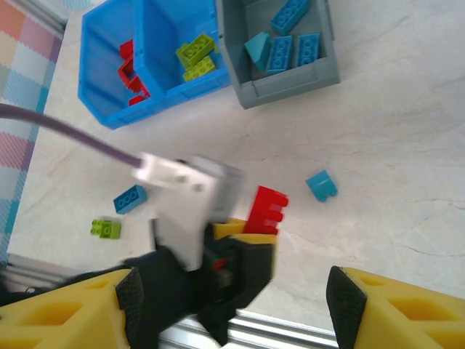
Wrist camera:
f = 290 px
(1) Estimate how much forward motion is left before the fingertips come level with the blue brick @ (280, 61). (in centimeters)
Solution: Roughly 44.0 centimeters
(2) Estimate how far the blue brick @ (280, 61) sits to the left or right of the gripper tips. (in centimeters)
Solution: Right by 8.1 centimeters
(3) My hand camera: how far up or down to the blue brick @ (280, 61) from my aim, in centimeters?
Solution: Up by 3.4 centimeters
